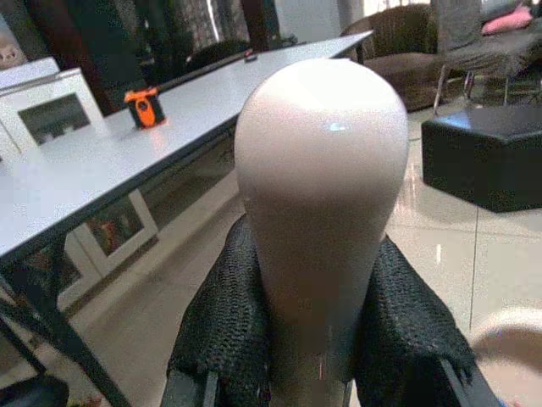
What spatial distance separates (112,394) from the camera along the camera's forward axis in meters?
0.650

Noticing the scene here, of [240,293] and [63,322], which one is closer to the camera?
[240,293]

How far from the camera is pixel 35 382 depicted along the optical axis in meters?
0.869

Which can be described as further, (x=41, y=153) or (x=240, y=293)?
(x=41, y=153)

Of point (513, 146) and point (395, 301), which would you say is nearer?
point (395, 301)

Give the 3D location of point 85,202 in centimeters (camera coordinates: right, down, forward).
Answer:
(-27.8, -0.4, 51.2)

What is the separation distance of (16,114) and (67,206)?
98.1cm

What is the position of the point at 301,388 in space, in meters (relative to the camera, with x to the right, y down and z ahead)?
(0.006, 0.038, 0.071)

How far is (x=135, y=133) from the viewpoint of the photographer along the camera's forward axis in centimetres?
83.2

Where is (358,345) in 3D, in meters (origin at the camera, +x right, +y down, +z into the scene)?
(0.018, 0.029, 0.070)

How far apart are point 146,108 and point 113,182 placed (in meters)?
0.350

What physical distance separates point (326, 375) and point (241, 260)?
2.8 cm

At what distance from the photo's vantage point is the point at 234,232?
0.078 metres

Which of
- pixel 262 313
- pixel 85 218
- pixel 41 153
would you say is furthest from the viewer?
pixel 41 153

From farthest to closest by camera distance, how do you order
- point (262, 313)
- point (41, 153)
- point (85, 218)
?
point (41, 153)
point (85, 218)
point (262, 313)

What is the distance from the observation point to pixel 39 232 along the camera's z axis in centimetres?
46.2

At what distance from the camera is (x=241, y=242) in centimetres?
7.0

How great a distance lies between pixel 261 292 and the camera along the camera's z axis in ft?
0.213

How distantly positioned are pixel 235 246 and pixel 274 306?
1.5 centimetres

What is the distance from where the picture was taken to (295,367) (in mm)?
69

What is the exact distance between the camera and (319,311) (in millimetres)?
59

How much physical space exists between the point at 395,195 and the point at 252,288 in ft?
0.103

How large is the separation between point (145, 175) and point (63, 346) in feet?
1.085
